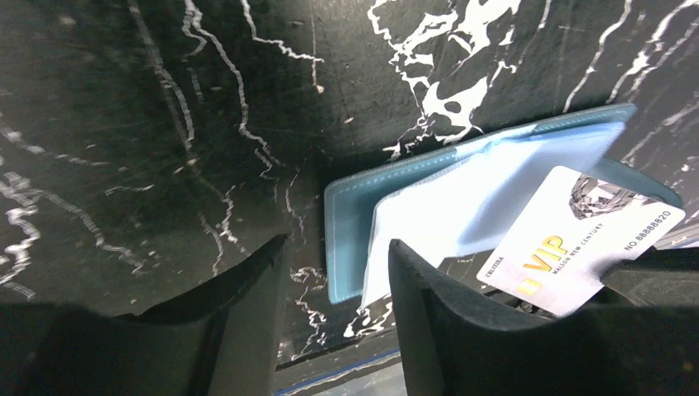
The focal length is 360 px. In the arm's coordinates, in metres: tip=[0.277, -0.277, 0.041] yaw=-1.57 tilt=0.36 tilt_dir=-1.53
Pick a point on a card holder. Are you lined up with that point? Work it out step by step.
Card holder: pixel (355, 193)
Going straight down, the gripper lands at: (326, 219)
Error right in the picture ≈ 0.012 m
Error up in the picture ≈ 0.015 m
Picture right, in the arm's axes = (cos(yaw), sin(yaw)) = (cos(-1.57), sin(-1.57)) = (0.001, -1.000)
Picture up, in the arm's axes = (-sin(yaw), cos(yaw)) = (1.000, 0.001)
Move = error right × picture right + error up × picture up = 0.012 × (0.001, -1.000) + 0.015 × (1.000, 0.001) = (0.015, -0.012) m
New position = tip + move = (0.277, -0.277) + (0.015, -0.012) = (0.292, -0.289) m
Distance to move = √(0.015² + (-0.012)²) = 0.019 m
Lined up (within 0.02 m)? 0.019 < 0.02, so yes
